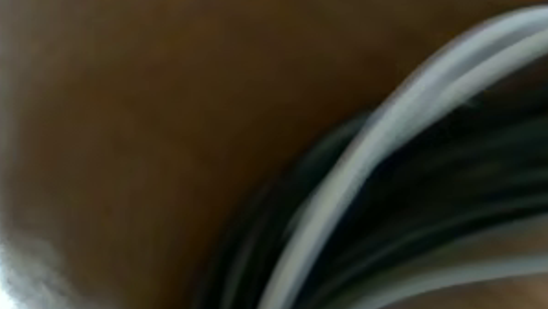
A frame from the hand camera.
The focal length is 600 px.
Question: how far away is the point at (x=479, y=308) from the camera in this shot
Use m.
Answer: 0.106

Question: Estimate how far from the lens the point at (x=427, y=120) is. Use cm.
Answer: 9.2

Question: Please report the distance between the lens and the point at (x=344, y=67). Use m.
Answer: 0.084

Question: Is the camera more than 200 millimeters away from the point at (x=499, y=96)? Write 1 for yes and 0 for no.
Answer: 0

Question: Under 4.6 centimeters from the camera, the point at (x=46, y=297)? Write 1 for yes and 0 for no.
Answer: 0

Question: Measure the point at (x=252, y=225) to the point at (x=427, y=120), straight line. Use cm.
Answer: 3.1

